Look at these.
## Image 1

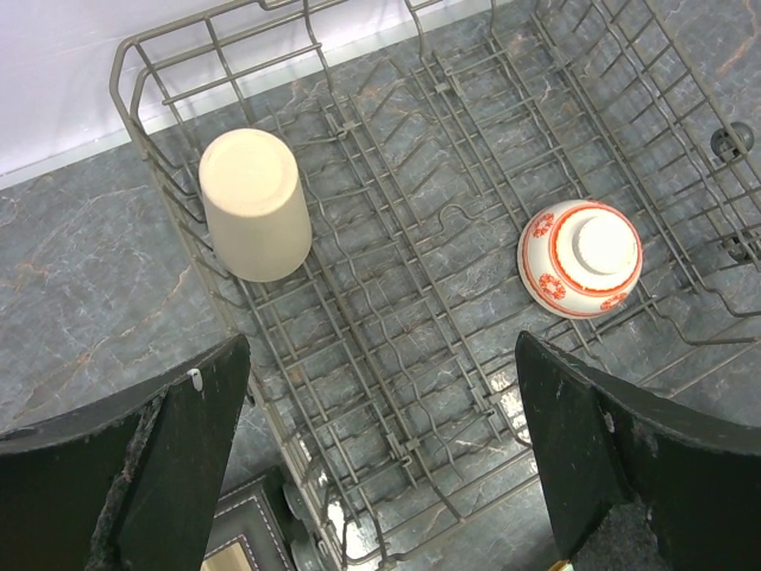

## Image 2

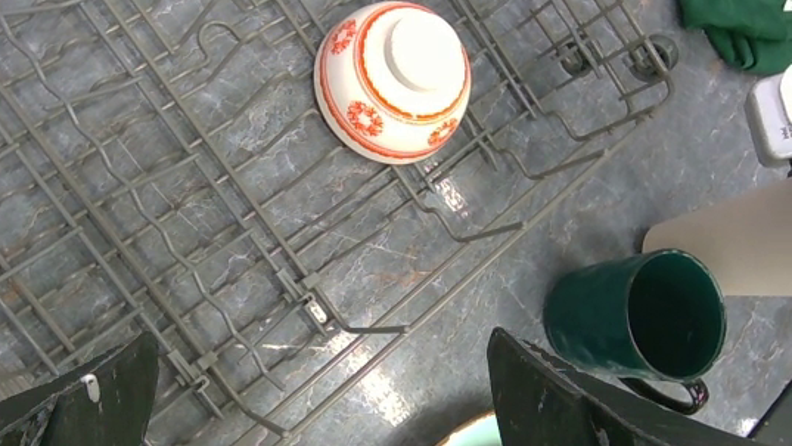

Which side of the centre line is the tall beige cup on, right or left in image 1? Left.
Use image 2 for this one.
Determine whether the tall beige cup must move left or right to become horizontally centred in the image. Left.
